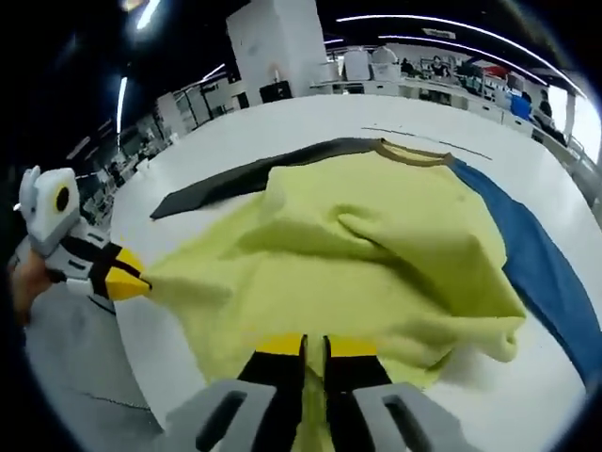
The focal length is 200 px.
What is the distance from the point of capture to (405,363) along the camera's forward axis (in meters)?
0.098

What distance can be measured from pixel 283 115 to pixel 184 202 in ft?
1.682

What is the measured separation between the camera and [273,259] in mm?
174

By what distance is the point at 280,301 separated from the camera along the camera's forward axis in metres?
0.145

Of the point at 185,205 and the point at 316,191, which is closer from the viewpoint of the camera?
the point at 316,191

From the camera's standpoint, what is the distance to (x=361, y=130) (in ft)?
1.205

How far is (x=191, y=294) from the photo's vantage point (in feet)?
0.514

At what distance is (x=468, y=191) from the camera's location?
0.592 ft

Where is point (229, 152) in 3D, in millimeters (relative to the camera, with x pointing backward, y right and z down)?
(-445, -208, -232)

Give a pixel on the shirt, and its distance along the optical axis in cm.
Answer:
(376, 244), 15.1 cm

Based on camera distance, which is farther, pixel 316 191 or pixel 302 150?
pixel 302 150

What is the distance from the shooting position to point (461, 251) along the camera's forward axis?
0.326ft

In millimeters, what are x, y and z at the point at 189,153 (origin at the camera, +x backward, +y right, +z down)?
(-603, -464, -338)

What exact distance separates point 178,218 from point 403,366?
358 mm

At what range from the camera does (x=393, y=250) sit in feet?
0.462

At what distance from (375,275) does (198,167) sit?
0.509 m

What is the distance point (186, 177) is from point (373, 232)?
0.477 metres

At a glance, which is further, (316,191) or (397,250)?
(316,191)

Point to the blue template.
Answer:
(536, 254)
